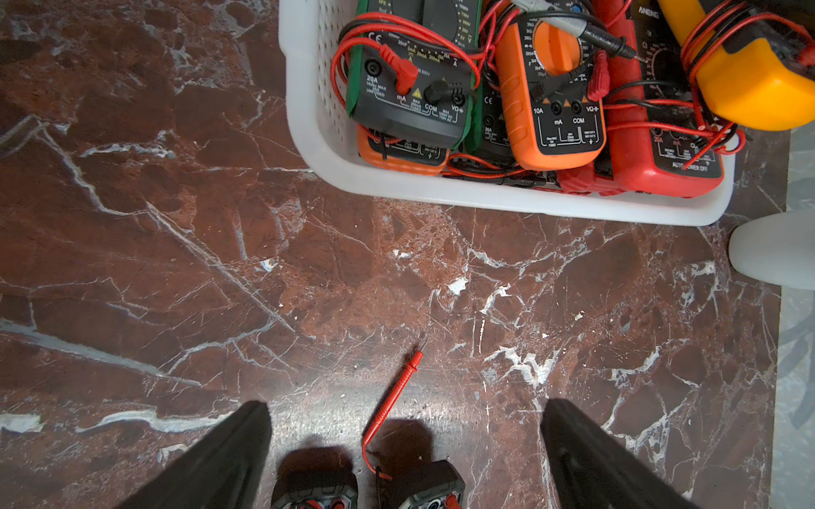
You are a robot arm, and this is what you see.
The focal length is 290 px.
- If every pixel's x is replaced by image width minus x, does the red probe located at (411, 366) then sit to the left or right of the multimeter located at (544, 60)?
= right
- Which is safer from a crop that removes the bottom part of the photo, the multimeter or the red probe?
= the multimeter
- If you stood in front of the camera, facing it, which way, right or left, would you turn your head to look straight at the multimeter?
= left
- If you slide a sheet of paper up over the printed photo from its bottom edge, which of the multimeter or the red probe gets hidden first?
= the red probe
